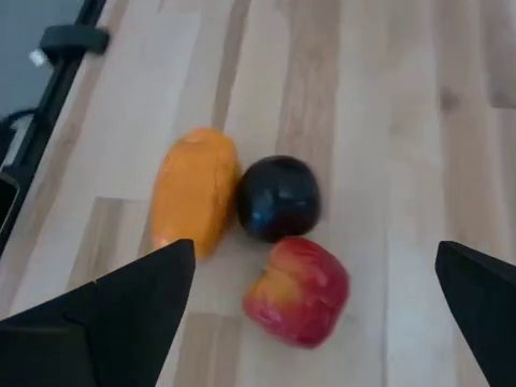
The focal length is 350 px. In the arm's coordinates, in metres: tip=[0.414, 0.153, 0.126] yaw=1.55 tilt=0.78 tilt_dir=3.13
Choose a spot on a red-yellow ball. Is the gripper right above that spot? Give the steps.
Red-yellow ball: at (298, 290)
Going straight down, the gripper lands at: (306, 293)
Gap right in the image: about -0.005 m
Gap up in the image: about 0.002 m
Image right, in the arm's axes = (cos(yaw), sin(yaw)) = (cos(1.55), sin(1.55)) = (0.021, 1.000)
Image up, in the arm's axes = (-sin(yaw), cos(yaw)) = (-1.000, 0.021)
Move = gap right * image right + gap up * image up = -0.005 * (0.021, 1.000) + 0.002 * (-1.000, 0.021) = (-0.002, -0.005) m
New position = tip + move = (0.414, 0.153) + (-0.002, -0.005) = (0.412, 0.148) m
Distance to move = sqrt((-0.002)^2 + (-0.005)^2) = 0.005 m
Lined up (within 0.02 m)? 0.005 < 0.02, so yes
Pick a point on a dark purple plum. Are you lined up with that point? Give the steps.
Dark purple plum: at (277, 198)
Going straight down, the gripper lands at: (306, 293)
Gap right in the image: about -0.016 m
Gap up in the image: about 0.057 m
Image right, in the arm's axes = (cos(yaw), sin(yaw)) = (cos(1.55), sin(1.55)) = (0.021, 1.000)
Image up, in the arm's axes = (-sin(yaw), cos(yaw)) = (-1.000, 0.021)
Move = gap right * image right + gap up * image up = -0.016 * (0.021, 1.000) + 0.057 * (-1.000, 0.021) = (-0.057, -0.015) m
New position = tip + move = (0.414, 0.153) + (-0.057, -0.015) = (0.357, 0.138) m
Distance to move = sqrt((-0.057)^2 + (-0.015)^2) = 0.059 m
Lined up (within 0.02 m)? 0.059 >= 0.02, so no
